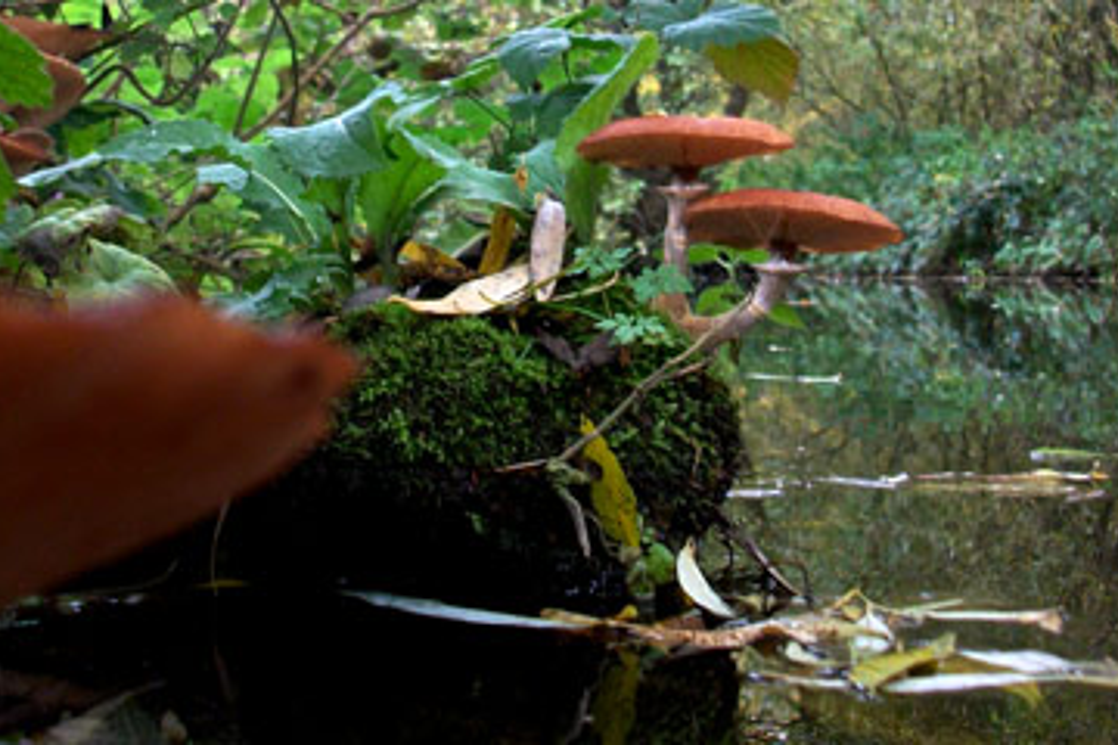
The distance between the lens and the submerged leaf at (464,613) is 0.483 m.
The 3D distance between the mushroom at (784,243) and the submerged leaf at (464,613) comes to 0.190 m.
